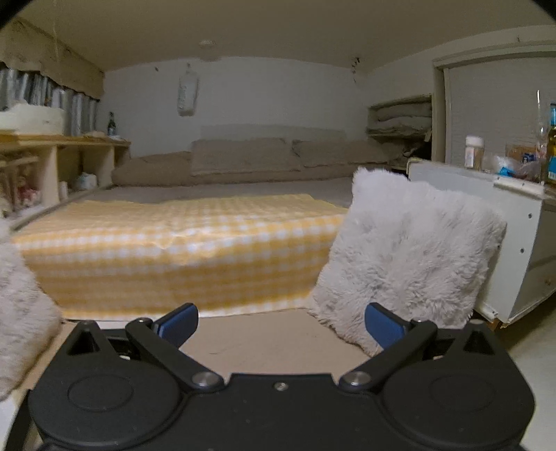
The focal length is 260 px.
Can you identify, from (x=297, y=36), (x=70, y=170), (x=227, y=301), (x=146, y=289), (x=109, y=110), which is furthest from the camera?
(x=109, y=110)

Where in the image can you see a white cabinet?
(521, 243)

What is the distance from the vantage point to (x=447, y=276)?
35.9 cm

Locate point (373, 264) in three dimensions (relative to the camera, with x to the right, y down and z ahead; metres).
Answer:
(0.163, 0.045, 0.452)

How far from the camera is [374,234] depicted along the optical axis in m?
0.46

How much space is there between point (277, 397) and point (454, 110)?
1.70 m

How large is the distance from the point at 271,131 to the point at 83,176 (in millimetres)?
1373

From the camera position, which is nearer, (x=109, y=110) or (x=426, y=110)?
(x=426, y=110)

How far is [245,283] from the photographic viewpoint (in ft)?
1.89

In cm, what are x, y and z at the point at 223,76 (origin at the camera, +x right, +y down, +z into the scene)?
(-45.2, -123.4, 162.8)

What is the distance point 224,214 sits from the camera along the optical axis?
0.65 m

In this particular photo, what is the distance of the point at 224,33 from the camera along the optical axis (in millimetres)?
1224

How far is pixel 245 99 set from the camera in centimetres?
173.3

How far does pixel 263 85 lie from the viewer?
5.655ft

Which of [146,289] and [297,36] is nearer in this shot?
[146,289]

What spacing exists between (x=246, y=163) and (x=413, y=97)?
1.22 meters

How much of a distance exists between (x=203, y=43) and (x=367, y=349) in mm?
1900

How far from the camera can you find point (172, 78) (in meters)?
1.53
